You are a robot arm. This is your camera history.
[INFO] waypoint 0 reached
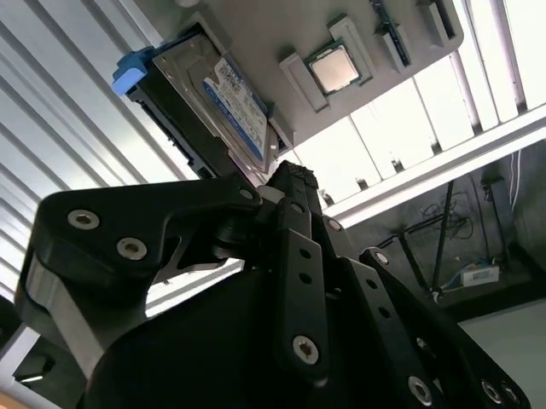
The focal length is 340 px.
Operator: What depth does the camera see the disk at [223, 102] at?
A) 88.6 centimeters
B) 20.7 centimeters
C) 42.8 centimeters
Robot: B) 20.7 centimeters
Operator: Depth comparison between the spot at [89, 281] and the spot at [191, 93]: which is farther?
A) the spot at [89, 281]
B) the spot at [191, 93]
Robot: B) the spot at [191, 93]
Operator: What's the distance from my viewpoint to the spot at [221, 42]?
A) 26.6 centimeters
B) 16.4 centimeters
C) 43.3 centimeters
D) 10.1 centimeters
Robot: A) 26.6 centimeters
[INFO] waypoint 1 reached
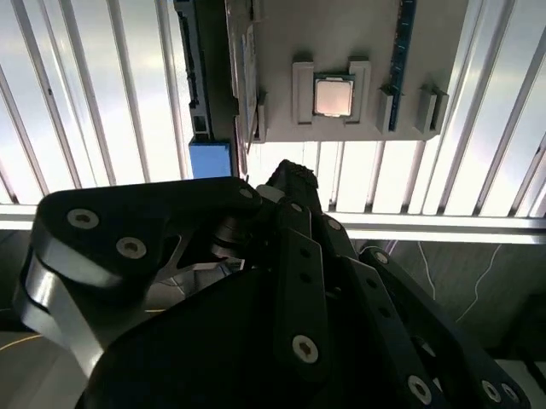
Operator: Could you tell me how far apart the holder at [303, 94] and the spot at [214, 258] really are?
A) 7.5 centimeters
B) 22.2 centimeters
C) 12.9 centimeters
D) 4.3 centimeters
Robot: B) 22.2 centimeters
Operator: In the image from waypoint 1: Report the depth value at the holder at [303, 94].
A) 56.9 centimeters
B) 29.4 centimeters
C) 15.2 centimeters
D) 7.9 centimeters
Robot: B) 29.4 centimeters
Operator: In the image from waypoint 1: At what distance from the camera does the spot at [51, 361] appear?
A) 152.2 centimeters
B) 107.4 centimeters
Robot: A) 152.2 centimeters
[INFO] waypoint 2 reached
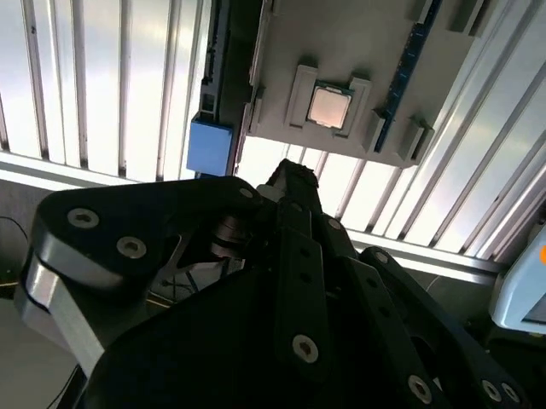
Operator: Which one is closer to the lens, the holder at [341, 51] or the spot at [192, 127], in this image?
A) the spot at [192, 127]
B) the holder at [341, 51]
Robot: A) the spot at [192, 127]
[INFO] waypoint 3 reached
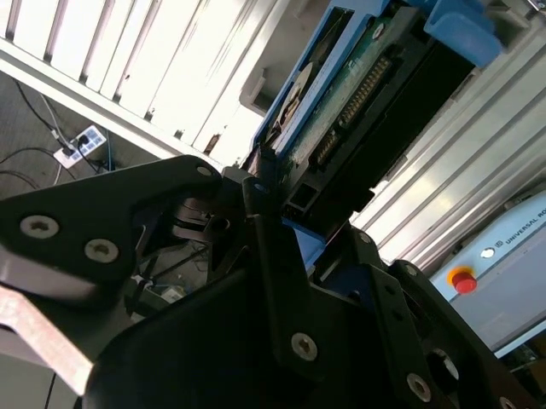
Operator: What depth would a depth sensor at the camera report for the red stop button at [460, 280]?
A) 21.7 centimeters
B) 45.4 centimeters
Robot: B) 45.4 centimeters
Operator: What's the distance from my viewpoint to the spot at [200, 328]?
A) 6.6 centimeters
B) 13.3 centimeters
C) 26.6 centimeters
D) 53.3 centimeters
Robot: A) 6.6 centimeters
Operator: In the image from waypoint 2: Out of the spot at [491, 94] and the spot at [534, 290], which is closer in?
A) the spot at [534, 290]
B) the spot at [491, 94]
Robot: B) the spot at [491, 94]
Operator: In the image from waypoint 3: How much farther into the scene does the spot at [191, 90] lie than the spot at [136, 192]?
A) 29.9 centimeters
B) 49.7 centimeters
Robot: A) 29.9 centimeters
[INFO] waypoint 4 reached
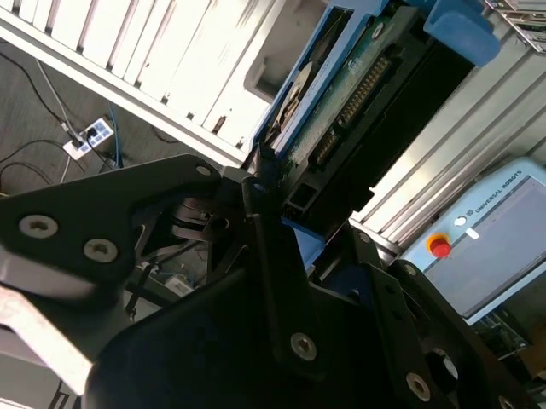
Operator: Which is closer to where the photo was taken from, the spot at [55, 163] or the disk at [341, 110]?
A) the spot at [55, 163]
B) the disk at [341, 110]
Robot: B) the disk at [341, 110]
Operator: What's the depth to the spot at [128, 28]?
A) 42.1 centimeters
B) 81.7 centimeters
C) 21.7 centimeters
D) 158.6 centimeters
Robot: A) 42.1 centimeters
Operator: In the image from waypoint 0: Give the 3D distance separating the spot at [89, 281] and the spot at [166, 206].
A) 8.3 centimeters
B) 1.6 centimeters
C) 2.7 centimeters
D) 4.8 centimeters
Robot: C) 2.7 centimeters
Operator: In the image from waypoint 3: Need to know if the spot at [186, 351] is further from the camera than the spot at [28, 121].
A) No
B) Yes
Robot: A) No
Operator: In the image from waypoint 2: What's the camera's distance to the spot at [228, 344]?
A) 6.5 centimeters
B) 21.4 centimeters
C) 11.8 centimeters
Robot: A) 6.5 centimeters
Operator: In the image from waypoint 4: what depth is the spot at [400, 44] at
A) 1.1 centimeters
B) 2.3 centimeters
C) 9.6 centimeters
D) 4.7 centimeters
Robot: C) 9.6 centimeters
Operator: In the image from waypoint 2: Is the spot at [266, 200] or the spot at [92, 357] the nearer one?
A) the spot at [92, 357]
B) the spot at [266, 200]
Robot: A) the spot at [92, 357]
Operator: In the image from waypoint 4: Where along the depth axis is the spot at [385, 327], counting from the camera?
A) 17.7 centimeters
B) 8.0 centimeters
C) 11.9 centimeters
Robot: B) 8.0 centimeters
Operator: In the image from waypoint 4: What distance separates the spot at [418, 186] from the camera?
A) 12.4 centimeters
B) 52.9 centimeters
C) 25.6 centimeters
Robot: B) 52.9 centimeters
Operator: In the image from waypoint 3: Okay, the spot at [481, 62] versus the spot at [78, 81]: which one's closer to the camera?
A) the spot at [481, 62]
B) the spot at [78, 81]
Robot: A) the spot at [481, 62]
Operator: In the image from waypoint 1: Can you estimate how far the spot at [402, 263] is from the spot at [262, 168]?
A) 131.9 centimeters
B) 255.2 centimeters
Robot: A) 131.9 centimeters
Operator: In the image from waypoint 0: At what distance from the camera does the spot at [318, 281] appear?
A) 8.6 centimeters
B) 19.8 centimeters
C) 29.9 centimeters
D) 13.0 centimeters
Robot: A) 8.6 centimeters
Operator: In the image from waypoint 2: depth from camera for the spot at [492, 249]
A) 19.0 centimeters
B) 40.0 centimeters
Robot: B) 40.0 centimeters
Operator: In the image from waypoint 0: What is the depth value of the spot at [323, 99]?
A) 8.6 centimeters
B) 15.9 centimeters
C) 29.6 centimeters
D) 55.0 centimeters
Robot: C) 29.6 centimeters
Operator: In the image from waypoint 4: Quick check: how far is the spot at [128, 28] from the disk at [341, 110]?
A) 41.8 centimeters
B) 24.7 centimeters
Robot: A) 41.8 centimeters
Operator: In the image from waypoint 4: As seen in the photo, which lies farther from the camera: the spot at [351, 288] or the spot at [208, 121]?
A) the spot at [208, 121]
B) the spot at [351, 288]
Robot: A) the spot at [208, 121]
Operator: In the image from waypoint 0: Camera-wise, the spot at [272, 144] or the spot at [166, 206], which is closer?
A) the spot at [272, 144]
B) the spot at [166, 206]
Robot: B) the spot at [166, 206]
